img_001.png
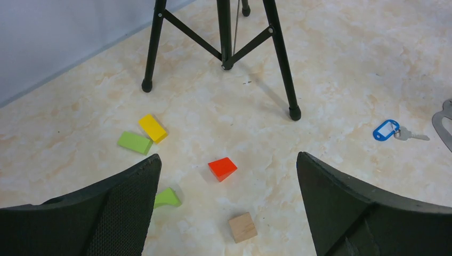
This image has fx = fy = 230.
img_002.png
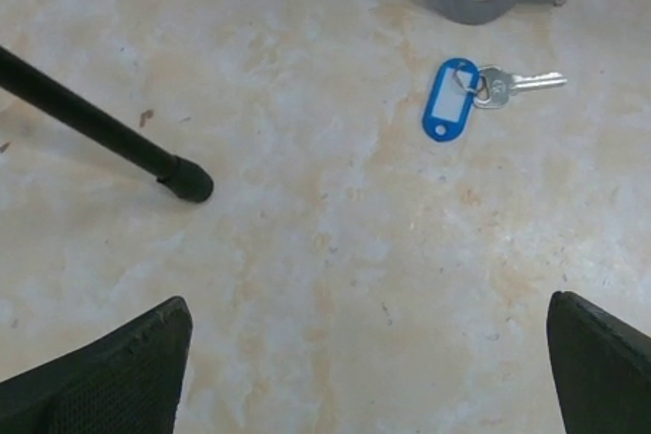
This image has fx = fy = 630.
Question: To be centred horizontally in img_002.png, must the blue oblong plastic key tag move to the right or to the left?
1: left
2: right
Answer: 1

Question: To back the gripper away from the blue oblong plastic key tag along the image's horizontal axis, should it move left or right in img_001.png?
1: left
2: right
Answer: 1

